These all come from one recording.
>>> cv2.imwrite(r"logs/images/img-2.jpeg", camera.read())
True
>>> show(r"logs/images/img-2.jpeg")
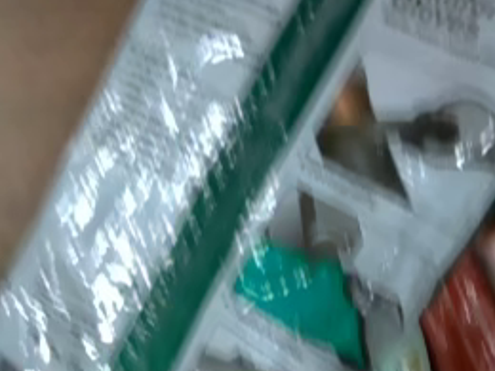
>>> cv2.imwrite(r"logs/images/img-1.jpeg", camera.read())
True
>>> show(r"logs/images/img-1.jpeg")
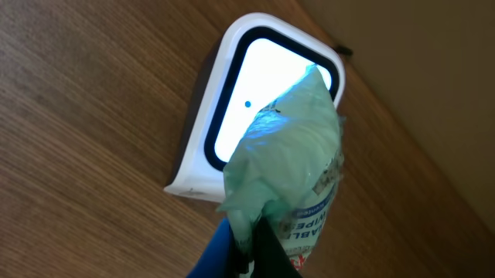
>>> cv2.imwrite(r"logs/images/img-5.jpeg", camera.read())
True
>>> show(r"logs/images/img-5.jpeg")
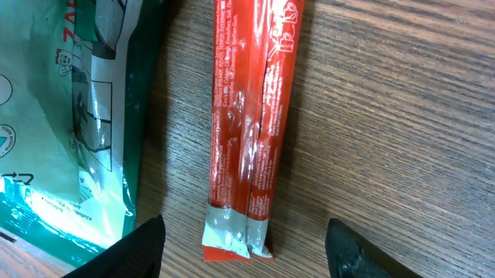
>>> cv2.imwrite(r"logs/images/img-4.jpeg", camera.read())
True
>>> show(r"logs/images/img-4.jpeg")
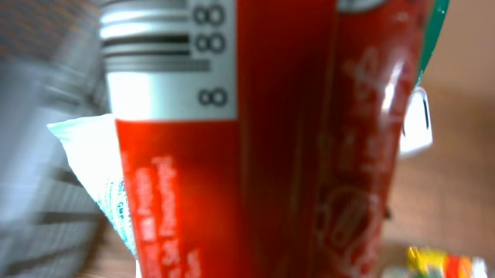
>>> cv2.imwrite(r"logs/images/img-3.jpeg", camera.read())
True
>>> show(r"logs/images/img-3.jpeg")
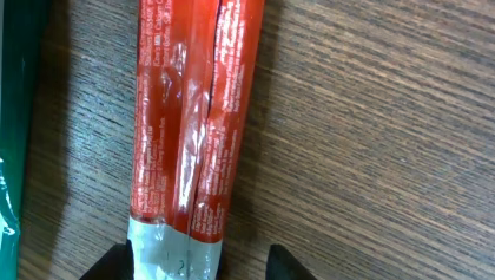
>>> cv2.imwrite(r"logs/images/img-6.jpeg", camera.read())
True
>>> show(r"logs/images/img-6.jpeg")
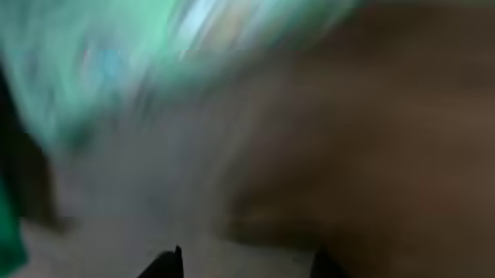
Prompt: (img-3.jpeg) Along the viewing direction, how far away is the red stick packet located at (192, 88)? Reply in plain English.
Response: It's about 8.4 cm away.

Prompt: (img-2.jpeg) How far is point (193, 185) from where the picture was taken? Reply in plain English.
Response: Roughly 19.2 cm.

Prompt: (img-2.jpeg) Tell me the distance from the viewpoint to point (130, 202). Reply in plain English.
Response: Depth: 19.9 cm.

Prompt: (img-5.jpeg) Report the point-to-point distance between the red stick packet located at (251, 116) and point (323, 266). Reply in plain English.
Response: 7.2 cm or so.

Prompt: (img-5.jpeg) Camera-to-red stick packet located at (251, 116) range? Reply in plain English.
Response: 8.6 cm from the camera.

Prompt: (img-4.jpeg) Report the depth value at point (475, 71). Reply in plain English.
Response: About 59.1 cm from the camera.

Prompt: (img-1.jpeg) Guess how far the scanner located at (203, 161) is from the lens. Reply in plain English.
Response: It's 14.1 cm away.

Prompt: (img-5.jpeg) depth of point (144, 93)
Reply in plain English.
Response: Roughly 10.4 cm from the viewpoint.

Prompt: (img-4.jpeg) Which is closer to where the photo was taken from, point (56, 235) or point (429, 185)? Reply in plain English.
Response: Going with point (56, 235).

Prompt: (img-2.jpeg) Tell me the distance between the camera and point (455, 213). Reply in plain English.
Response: The depth is 17.0 cm.

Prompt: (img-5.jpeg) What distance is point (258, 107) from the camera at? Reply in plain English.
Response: Close to 8.4 cm.

